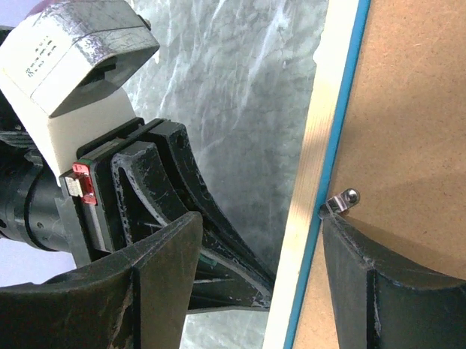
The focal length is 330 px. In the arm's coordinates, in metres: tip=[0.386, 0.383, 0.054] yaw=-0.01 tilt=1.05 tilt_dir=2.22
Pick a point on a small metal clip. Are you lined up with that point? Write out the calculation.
Small metal clip: pixel (343, 202)
Where the gripper would land if lowered vertically: (294, 212)
Gap right in the picture ~ 0.024 m
Gap up in the picture ~ 0.008 m
Picture right, in the arm's axes = (cos(yaw), sin(yaw)) = (cos(-0.01), sin(-0.01)) = (1.000, -0.010)
Picture up, in the arm's axes = (-sin(yaw), cos(yaw)) = (0.010, 1.000)
Move = gap right * picture right + gap up * picture up = 0.024 * (1.000, -0.010) + 0.008 * (0.010, 1.000) = (0.024, 0.008) m
Goal = tip + move = (0.386, 0.383) + (0.024, 0.008) = (0.410, 0.391) m
Distance to move = sqrt(0.024**2 + 0.008**2) = 0.025 m
Lined up (within 0.02 m)? 0.025 >= 0.02, so no
